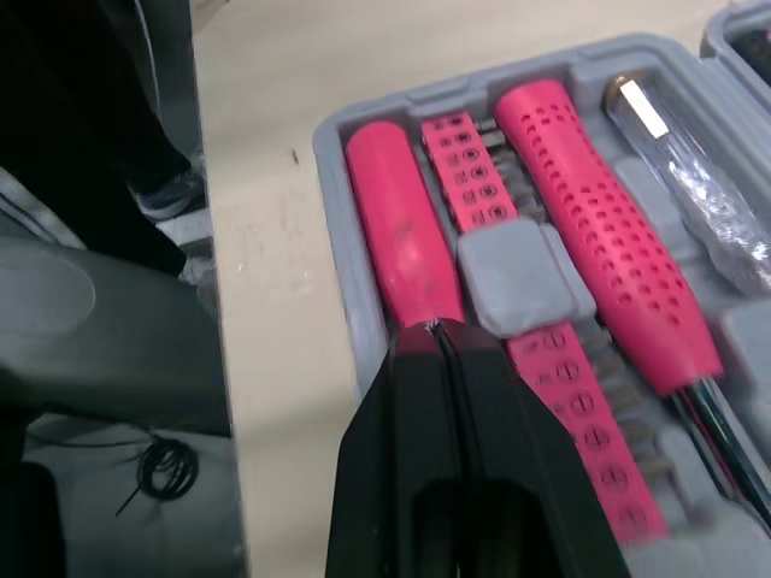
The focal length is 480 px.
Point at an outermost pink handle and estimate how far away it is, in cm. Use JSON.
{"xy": [404, 247], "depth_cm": 12.9}
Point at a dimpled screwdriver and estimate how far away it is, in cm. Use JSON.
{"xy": [602, 230], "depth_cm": 12.1}
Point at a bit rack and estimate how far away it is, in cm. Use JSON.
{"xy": [482, 181], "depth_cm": 14.0}
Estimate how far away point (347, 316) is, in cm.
12.4
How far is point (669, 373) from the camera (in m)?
0.105
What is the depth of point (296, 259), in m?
0.153
